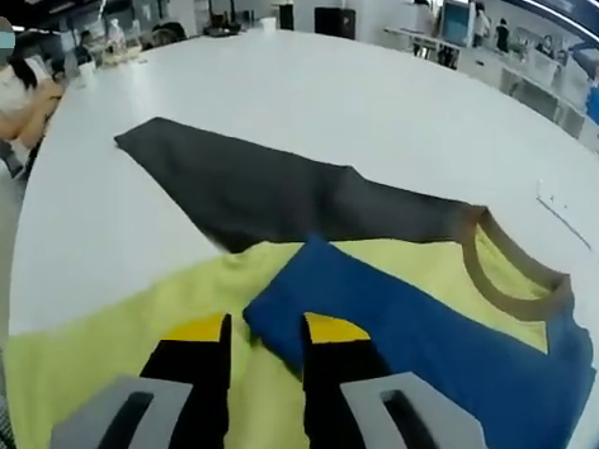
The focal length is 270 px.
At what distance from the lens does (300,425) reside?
117 millimetres

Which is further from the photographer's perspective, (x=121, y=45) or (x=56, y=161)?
(x=121, y=45)

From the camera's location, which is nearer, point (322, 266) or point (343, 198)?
point (322, 266)

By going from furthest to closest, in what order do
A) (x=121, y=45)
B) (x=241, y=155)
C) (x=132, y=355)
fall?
(x=121, y=45), (x=241, y=155), (x=132, y=355)

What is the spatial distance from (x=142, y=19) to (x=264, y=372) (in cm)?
666.7

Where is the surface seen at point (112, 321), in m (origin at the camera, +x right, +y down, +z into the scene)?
(-0.130, 0.074, 0.149)

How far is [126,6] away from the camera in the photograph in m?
3.390

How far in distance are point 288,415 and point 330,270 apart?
10.1 centimetres

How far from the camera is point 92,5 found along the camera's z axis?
112.92 inches

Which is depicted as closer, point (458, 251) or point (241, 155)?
point (458, 251)

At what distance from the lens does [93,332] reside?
140mm

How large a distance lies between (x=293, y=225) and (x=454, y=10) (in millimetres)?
2393

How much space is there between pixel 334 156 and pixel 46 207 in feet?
1.210

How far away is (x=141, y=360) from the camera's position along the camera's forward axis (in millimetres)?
134

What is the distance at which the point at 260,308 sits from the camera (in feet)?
0.519

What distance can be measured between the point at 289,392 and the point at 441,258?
0.494 ft

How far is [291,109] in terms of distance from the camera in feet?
1.264

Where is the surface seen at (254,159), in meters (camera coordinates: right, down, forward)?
(-0.049, -0.072, 0.287)

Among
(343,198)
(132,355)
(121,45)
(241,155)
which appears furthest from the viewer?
(121,45)

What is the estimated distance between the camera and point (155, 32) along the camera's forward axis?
3.300m

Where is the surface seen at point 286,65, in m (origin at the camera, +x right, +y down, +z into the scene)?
(-0.024, -0.395, 0.585)

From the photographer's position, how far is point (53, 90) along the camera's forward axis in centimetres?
65.6

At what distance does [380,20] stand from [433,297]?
292.8cm
